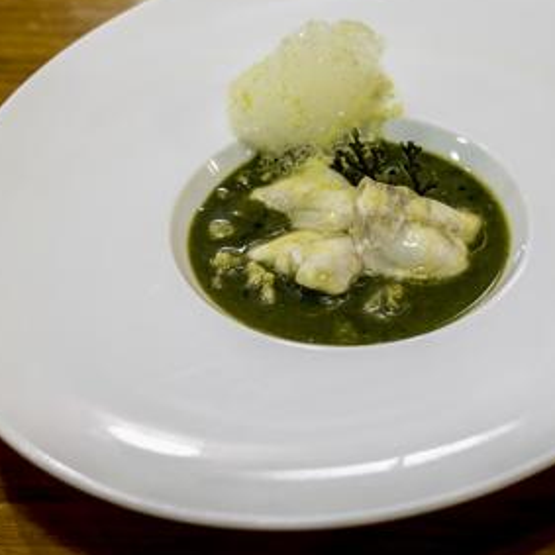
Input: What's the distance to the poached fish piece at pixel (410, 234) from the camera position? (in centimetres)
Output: 60.4 centimetres
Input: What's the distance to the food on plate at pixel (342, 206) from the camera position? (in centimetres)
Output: 62.2 centimetres
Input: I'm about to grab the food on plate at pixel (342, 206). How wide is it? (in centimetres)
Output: 11.1 centimetres
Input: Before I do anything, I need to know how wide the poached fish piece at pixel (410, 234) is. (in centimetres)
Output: 2.9 centimetres
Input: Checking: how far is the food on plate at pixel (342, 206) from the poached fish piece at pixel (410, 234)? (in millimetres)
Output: 31 millimetres
